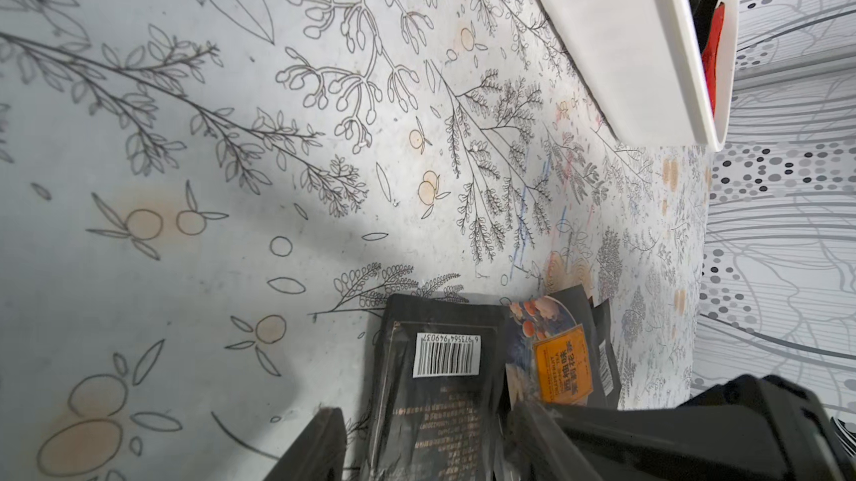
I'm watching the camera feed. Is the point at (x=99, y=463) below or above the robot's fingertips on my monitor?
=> below
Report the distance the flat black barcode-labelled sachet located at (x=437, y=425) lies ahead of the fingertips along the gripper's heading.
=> about 2.6cm
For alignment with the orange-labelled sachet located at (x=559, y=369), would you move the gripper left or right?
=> right
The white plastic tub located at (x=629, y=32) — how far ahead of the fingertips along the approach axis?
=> about 14.0cm
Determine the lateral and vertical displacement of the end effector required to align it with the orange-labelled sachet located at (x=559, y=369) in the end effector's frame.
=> 7.3cm to the right, 5.7cm down
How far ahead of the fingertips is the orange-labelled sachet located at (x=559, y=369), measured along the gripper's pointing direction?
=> about 6.8cm
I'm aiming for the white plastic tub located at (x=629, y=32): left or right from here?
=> right
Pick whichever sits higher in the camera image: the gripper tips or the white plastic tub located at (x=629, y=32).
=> the white plastic tub located at (x=629, y=32)
